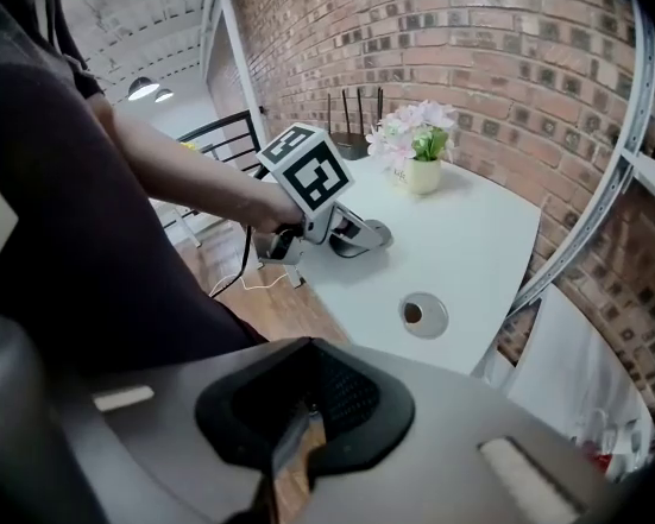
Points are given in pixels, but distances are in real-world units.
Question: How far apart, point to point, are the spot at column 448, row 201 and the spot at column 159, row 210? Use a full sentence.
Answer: distance from the spot at column 448, row 201 to the spot at column 159, row 210 is roughly 1.133 meters

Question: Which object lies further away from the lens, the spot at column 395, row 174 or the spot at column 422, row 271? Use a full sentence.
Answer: Comparing the spot at column 422, row 271 and the spot at column 395, row 174, the more distant object is the spot at column 395, row 174.

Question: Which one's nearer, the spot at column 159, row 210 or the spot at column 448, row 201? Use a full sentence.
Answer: Of the spot at column 159, row 210 and the spot at column 448, row 201, nearest the camera position is the spot at column 448, row 201.

